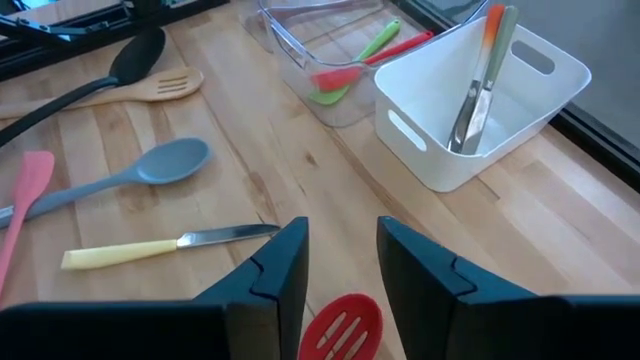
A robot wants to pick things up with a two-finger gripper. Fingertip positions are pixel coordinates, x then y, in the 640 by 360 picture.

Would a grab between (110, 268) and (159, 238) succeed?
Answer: No

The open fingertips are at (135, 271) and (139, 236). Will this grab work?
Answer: Yes

